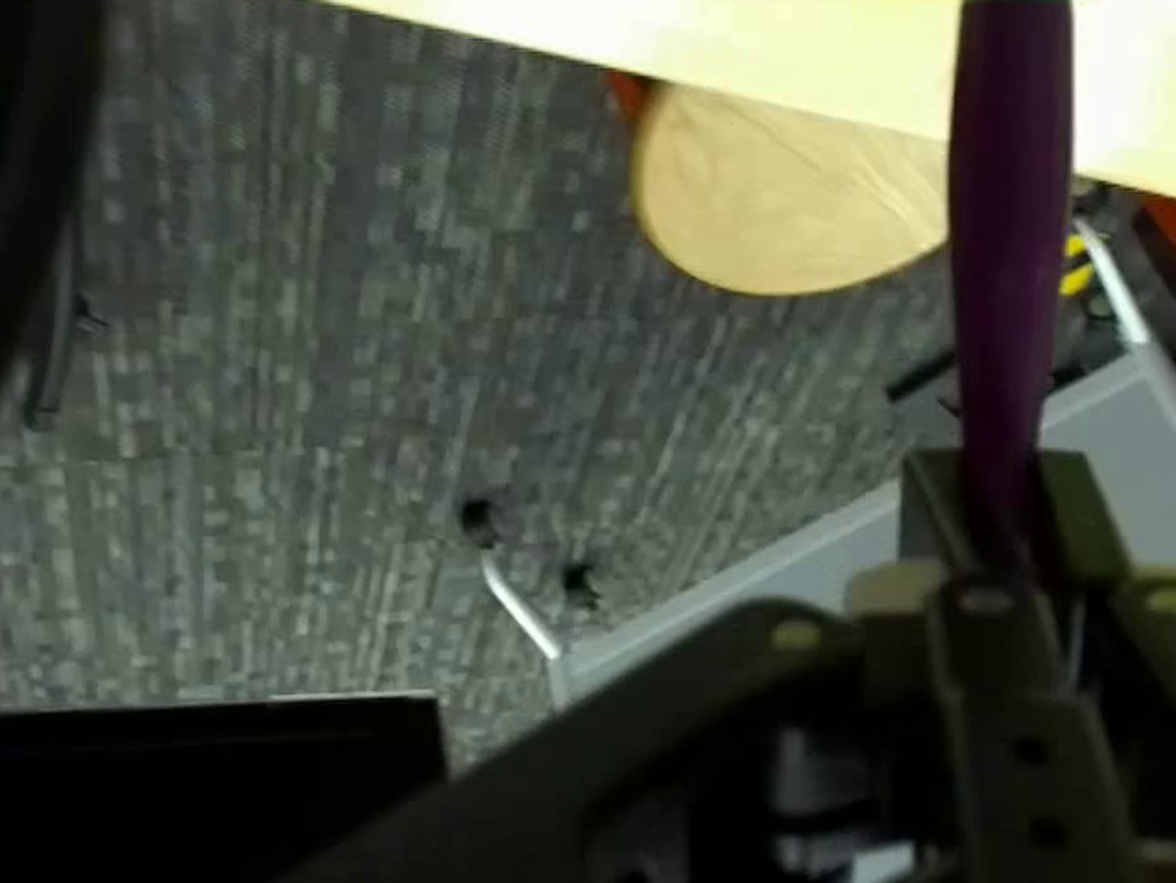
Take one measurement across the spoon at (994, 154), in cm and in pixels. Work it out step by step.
Real size ≈ 1.4 cm
Endpoints: (948, 153), (1071, 158)
Apparent size = √((1071 − 948)² + (158 − 153)²) = 123 px
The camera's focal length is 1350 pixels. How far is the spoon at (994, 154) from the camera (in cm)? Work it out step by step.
Distance from the camera = focal length × real size / apparent size = 1350 × 1.4 / 123 = 15.4 cm
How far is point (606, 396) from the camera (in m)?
2.246
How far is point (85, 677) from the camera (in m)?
2.496
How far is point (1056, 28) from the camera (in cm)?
15.7
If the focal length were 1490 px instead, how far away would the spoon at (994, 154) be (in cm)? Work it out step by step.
Distance from the camera = focal length × real size / apparent size = 1490 × 1.4 / 123 = 17.0 cm
